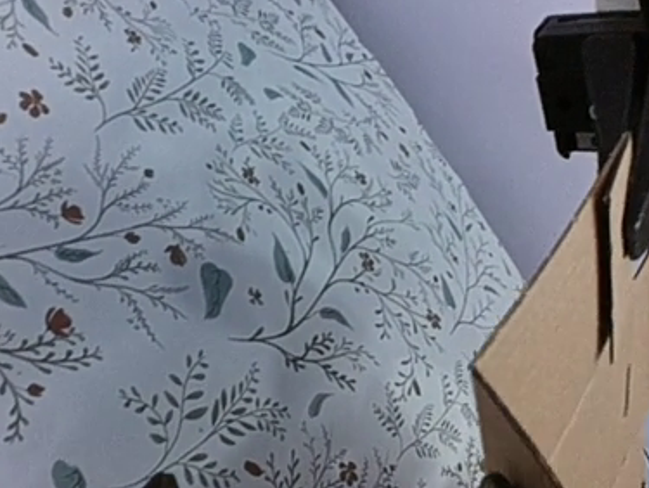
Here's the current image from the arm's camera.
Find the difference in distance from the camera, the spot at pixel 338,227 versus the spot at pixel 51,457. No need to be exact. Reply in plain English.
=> By about 23 centimeters.
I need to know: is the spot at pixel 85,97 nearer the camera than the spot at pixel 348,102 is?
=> yep
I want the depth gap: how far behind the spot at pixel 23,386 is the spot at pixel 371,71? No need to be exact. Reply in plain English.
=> It's 46 centimeters farther away.
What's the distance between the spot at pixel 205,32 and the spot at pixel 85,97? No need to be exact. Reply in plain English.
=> Somewhere around 16 centimeters.
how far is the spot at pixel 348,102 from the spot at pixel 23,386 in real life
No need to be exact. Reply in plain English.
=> Close to 42 centimeters.
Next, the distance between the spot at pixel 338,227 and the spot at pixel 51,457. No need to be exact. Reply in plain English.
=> About 26 centimeters apart.
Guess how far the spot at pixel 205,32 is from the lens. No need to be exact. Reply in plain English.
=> Maybe 41 centimeters.
